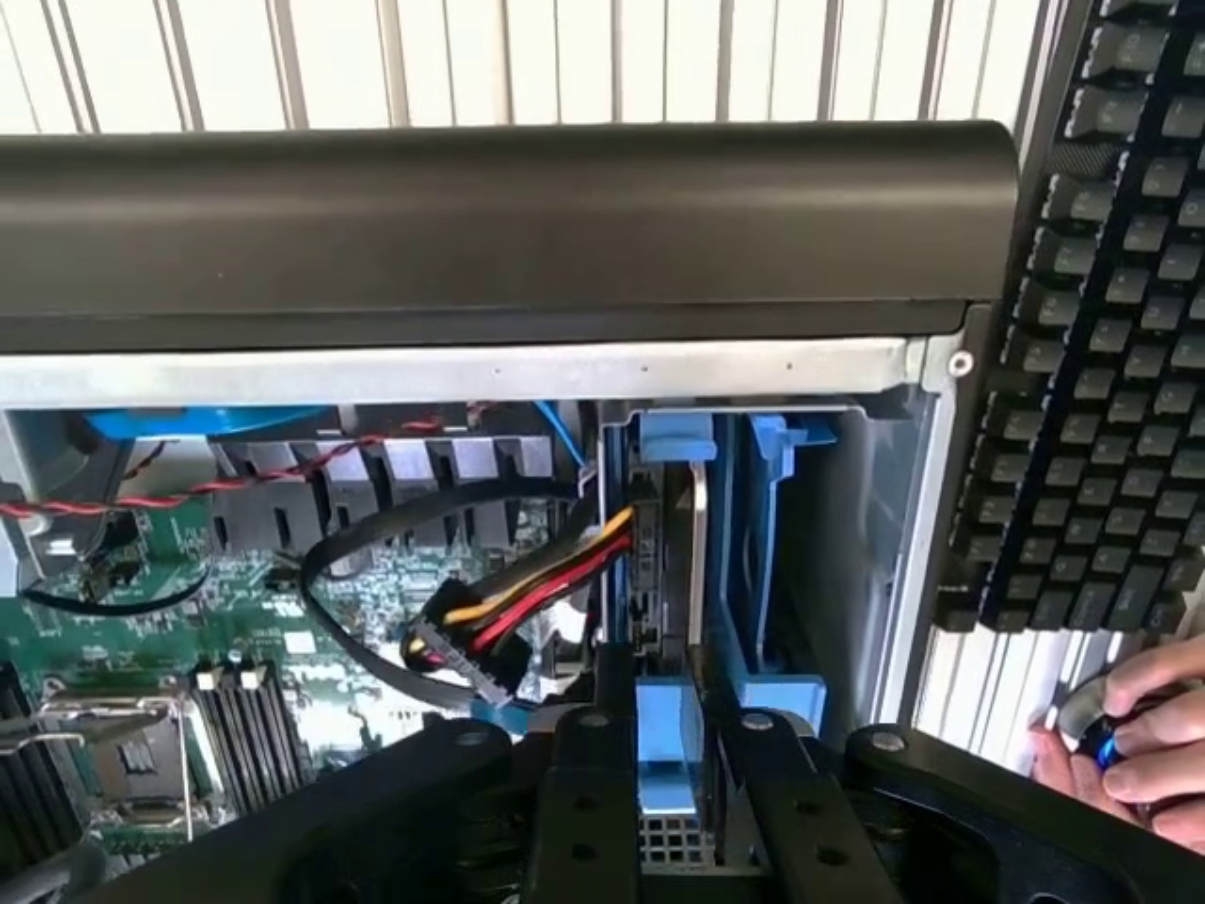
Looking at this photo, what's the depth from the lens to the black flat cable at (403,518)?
20.2 cm

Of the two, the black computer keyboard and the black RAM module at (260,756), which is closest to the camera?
the black computer keyboard

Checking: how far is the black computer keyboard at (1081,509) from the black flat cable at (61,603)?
44.5 cm

